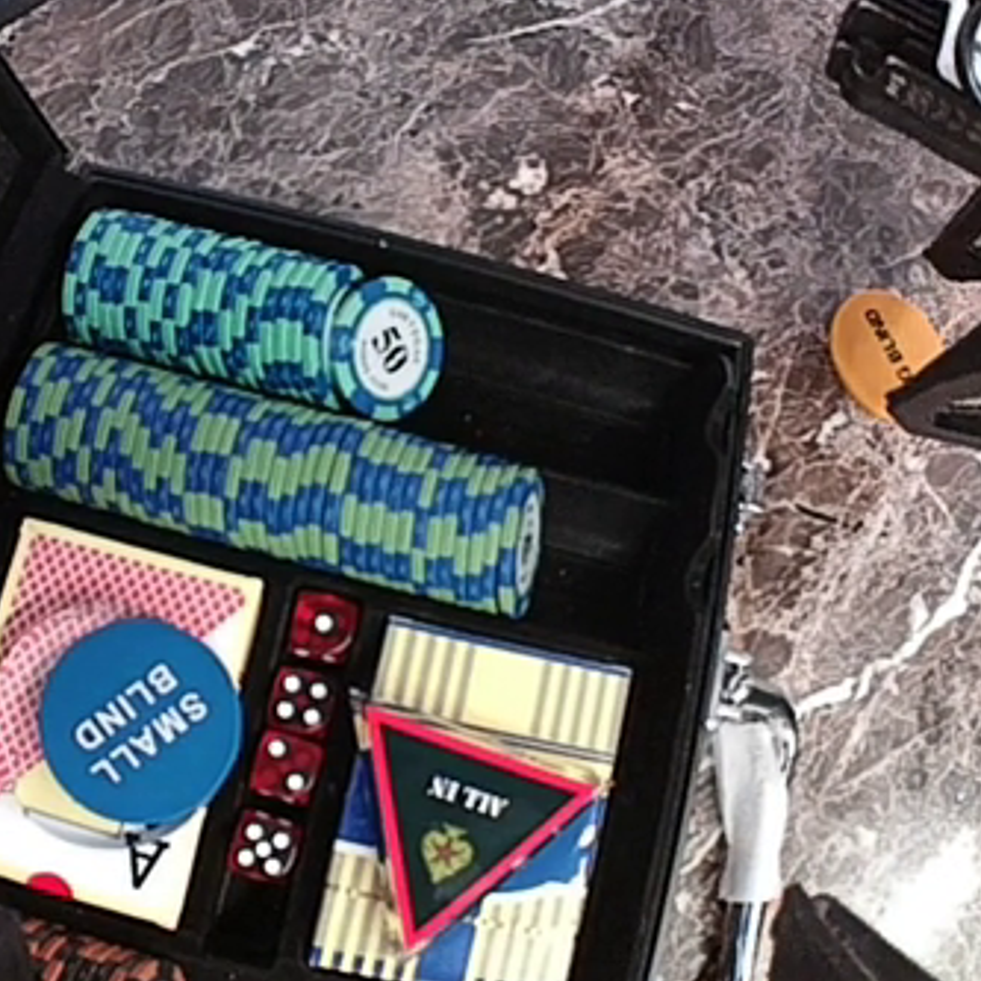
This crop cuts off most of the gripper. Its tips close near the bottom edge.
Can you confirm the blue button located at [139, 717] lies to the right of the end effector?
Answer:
no
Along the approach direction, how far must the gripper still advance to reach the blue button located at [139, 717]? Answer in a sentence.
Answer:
Along where the gripper points, the separation between its tips and the blue button located at [139, 717] is 0.116m.
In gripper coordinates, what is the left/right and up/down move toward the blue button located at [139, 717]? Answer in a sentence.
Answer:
To line the gripper up with the blue button located at [139, 717] in its own frame, it should move 0.058m to the left and 0.064m down.
